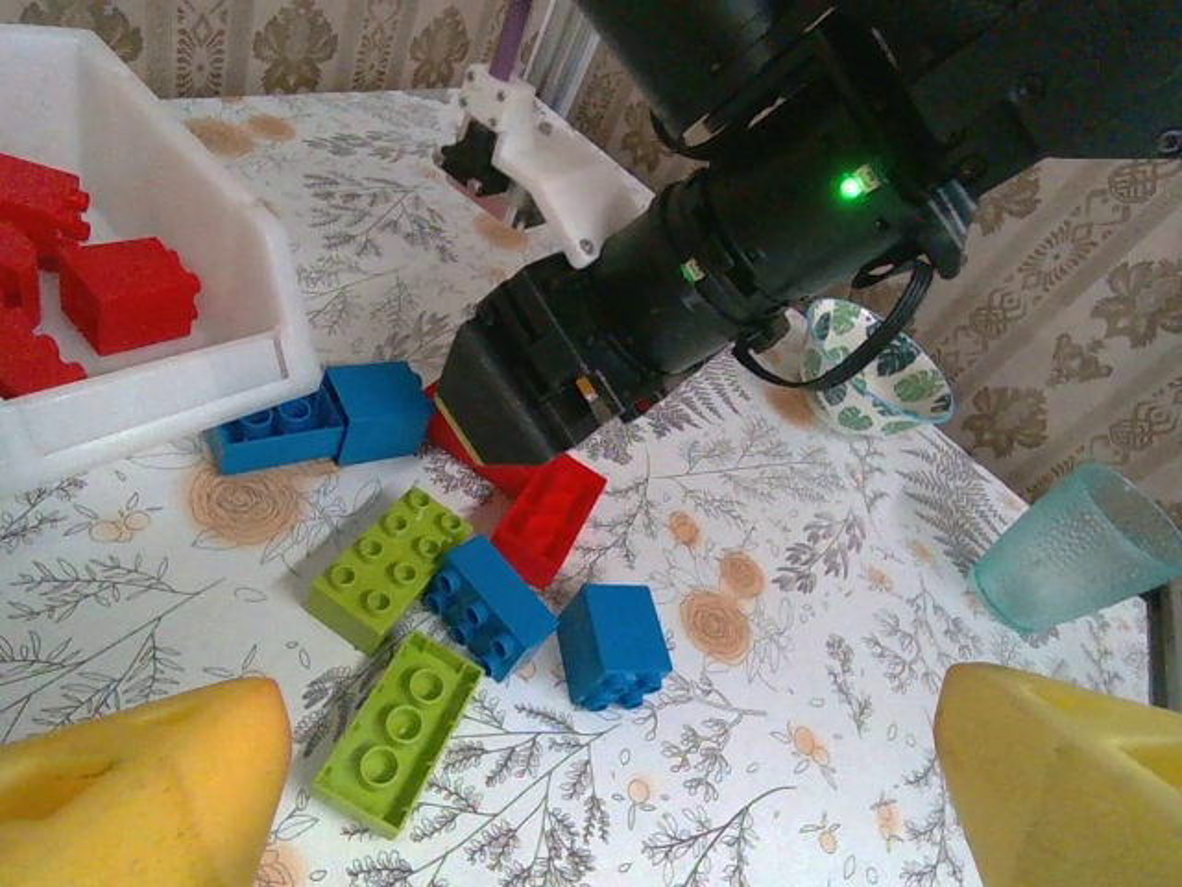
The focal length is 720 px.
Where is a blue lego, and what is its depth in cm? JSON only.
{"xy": [614, 647], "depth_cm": 28.0}
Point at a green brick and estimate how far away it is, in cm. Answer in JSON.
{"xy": [375, 775], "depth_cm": 23.5}
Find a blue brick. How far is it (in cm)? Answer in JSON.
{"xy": [494, 614], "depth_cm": 26.7}
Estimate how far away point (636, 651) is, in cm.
28.4
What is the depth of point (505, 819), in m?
0.25
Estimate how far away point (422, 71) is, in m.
0.60
